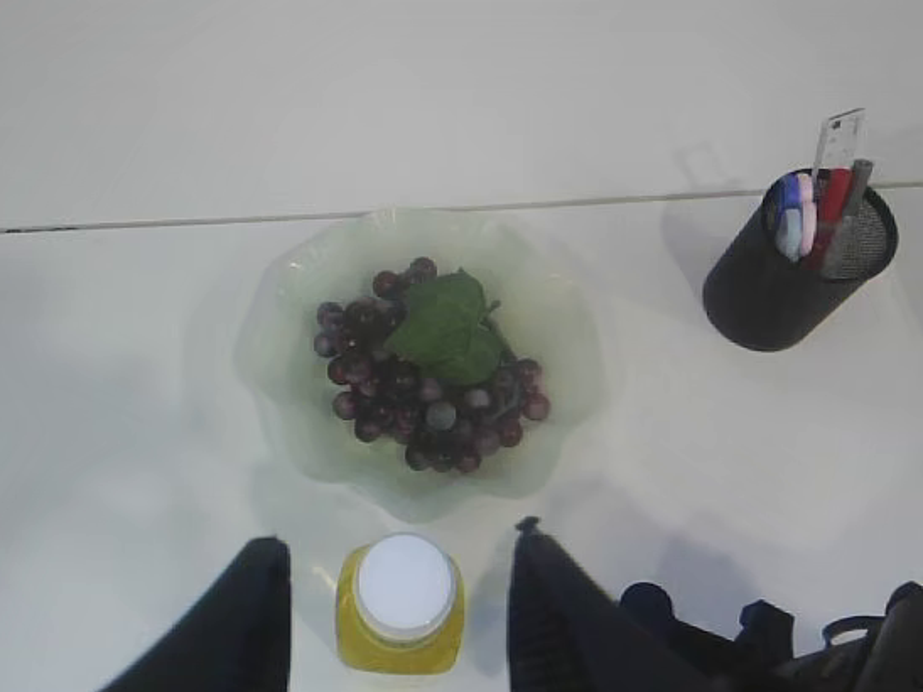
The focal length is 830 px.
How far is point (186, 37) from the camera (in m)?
0.711
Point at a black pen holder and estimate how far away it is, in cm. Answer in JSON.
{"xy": [763, 299], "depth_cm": 54.6}
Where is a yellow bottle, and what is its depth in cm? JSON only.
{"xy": [400, 620], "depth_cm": 32.1}
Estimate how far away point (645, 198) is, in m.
0.649
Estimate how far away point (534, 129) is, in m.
0.675
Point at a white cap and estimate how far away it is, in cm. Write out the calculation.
Pixel: (407, 583)
Edge pixels: (380, 635), (428, 540)
Size in pixels = sqrt((428 - 380)^2 + (635 - 540)^2) = 106 px
Actual size: about 4.1 cm
Distance from the camera = focal length * actual size / size in pixels = 830 * 4.1 / 106 = 32.1 cm
